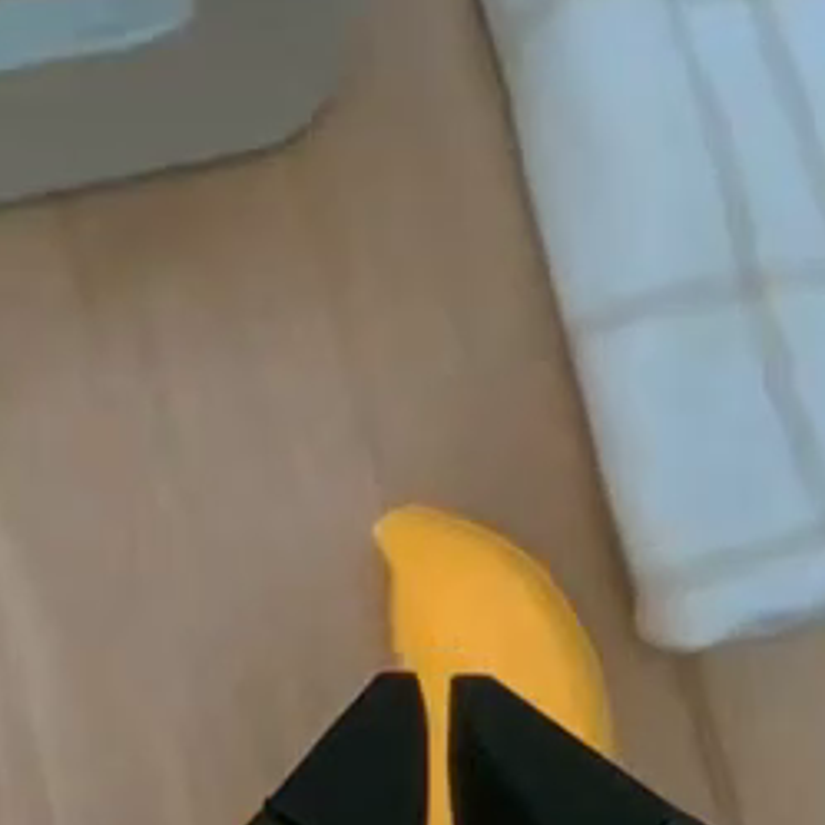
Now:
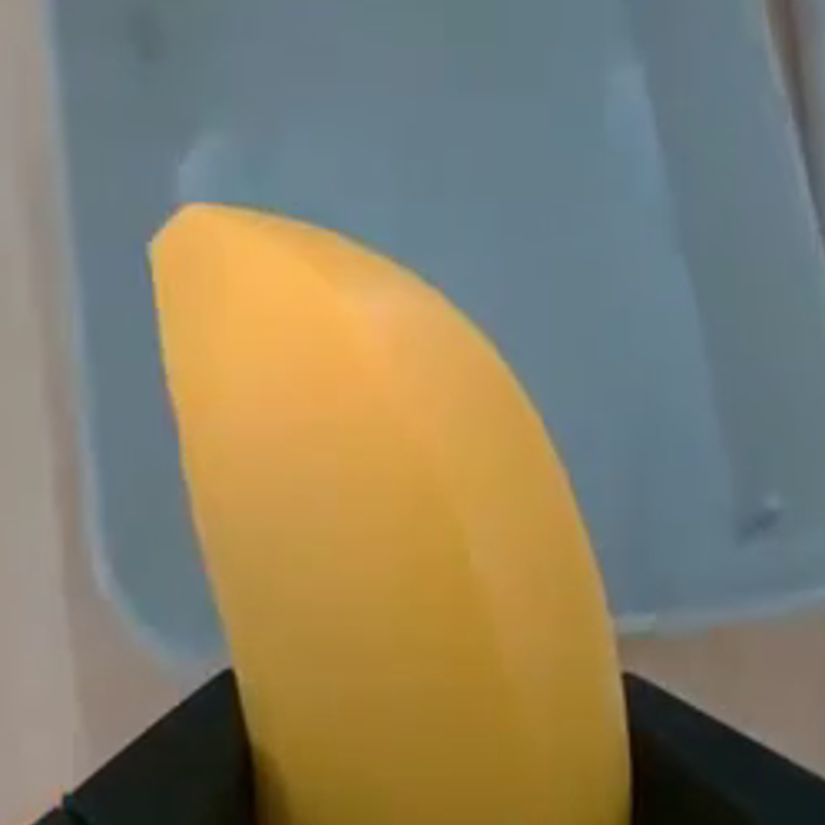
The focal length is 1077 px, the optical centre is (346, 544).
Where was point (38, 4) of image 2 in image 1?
out of view
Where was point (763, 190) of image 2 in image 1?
out of view
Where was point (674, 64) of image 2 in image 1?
out of view
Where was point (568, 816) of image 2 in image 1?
moved
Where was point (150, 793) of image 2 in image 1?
on the gripper
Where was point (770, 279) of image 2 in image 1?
out of view
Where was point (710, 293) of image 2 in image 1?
out of view
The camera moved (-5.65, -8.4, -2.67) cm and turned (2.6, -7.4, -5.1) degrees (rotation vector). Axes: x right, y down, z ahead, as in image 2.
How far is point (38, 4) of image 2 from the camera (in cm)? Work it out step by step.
Same point in image 1: out of view, so can't triangulate
Depth ~ 27.9 cm
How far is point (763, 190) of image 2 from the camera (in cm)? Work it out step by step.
Same point in image 1: out of view, so can't triangulate
Depth ~ 21.8 cm
